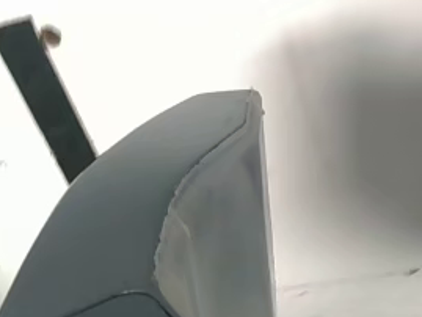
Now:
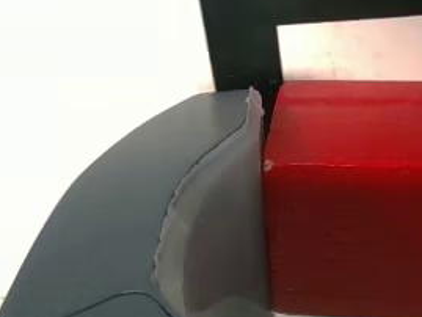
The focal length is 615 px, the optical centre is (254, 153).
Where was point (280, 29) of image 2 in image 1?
out of view
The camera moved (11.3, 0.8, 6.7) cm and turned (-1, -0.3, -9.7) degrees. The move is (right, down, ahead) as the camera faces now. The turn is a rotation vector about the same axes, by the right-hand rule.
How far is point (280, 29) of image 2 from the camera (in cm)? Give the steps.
Same point in image 1: out of view, so can't triangulate
Estimated depth ≈ 14.7 cm
